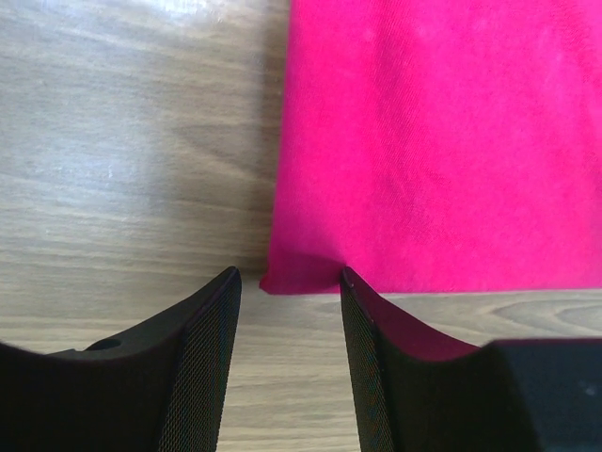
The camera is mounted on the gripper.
What depth does the camera see pixel (271, 228) at? No need to be exact.
6 inches
Depth to pixel (90, 290), please. No need to be exact.
6 inches
How far is pixel (361, 352) from me, looking through this camera? No need to be exact.
4 inches
Depth of pixel (112, 135) from the viewer? No need to be exact.
5 inches
distance from pixel (361, 352) to pixel (271, 228)? No need to be exact.
3 inches
the depth at pixel (46, 285)? No need to be exact.
5 inches
At what distance from the camera does pixel (123, 178) appear? No need to be exact.
5 inches
